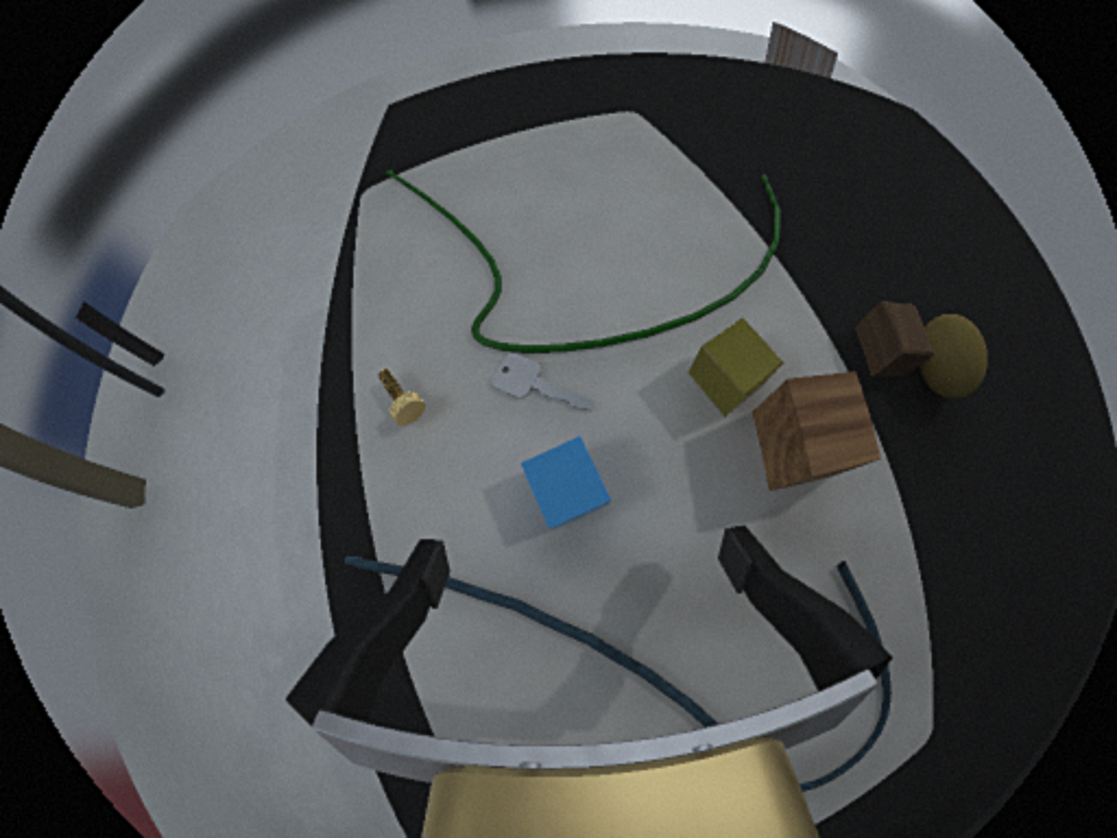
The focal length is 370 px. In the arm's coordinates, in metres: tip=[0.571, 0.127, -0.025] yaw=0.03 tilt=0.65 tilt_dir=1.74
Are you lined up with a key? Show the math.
Key: pixel (529, 380)
Spot straight below the gripper: (589, 551)
Gap right in the image: about -0.027 m
Gap up in the image: about 0.087 m
Image right, in the arm's axes = (cos(yaw), sin(yaw)) = (cos(0.03), sin(0.03)) = (1.000, 0.030)
Image up, in the arm's axes = (-sin(yaw), cos(yaw)) = (-0.030, 1.000)
Move = gap right * image right + gap up * image up = -0.027 * (1.000, 0.030) + 0.087 * (-0.030, 1.000) = (-0.030, 0.086) m
New position = tip + move = (0.571, 0.127) + (-0.030, 0.086) = (0.541, 0.213) m
Length of the move = sqrt((-0.030)^2 + 0.086^2) = 0.091 m
Lined up (within 0.02 m)? 0.091 >= 0.02, so no
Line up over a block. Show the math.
Block: pixel (566, 483)
Spot straight below the gripper: (589, 551)
Gap right in the image: about -0.008 m
Gap up in the image: about 0.029 m
Image right, in the arm's axes = (cos(yaw), sin(yaw)) = (cos(0.03), sin(0.03)) = (1.000, 0.030)
Image up, in the arm's axes = (-sin(yaw), cos(yaw)) = (-0.030, 1.000)
Move = gap right * image right + gap up * image up = -0.008 * (1.000, 0.030) + 0.029 * (-0.030, 1.000) = (-0.009, 0.029) m
New position = tip + move = (0.571, 0.127) + (-0.009, 0.029) = (0.562, 0.156) m
Length of the move = sqrt((-0.009)^2 + 0.029^2) = 0.030 m
Lined up before the move (within 0.02 m)? 0.030 >= 0.02, so no
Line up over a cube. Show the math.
Cube: pixel (734, 365)
Spot straight below the gripper: (589, 551)
Gap right in the image: about 0.071 m
Gap up in the image: about 0.076 m
Image right, in the arm's axes = (cos(yaw), sin(yaw)) = (cos(0.03), sin(0.03)) = (1.000, 0.030)
Image up, in the arm's axes = (-sin(yaw), cos(yaw)) = (-0.030, 1.000)
Move = gap right * image right + gap up * image up = 0.071 * (1.000, 0.030) + 0.076 * (-0.030, 1.000) = (0.069, 0.078) m
New position = tip + move = (0.571, 0.127) + (0.069, 0.078) = (0.640, 0.205) m
Length of the move = sqrt(0.069^2 + 0.078^2) = 0.104 m
Lined up before the move (within 0.02 m)? 0.104 >= 0.02, so no
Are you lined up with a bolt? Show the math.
Bolt: pixel (406, 404)
Spot straight below the gripper: (589, 551)
Gap right in the image: about -0.089 m
Gap up in the image: about 0.073 m
Image right, in the arm's axes = (cos(yaw), sin(yaw)) = (cos(0.03), sin(0.03)) = (1.000, 0.030)
Image up, in the arm's axes = (-sin(yaw), cos(yaw)) = (-0.030, 1.000)
Move = gap right * image right + gap up * image up = -0.089 * (1.000, 0.030) + 0.073 * (-0.030, 1.000) = (-0.091, 0.070) m
New position = tip + move = (0.571, 0.127) + (-0.091, 0.070) = (0.480, 0.197) m
Length of the move = sqrt((-0.091)^2 + 0.070^2) = 0.115 m
Lined up (within 0.02 m)? 0.115 >= 0.02, so no
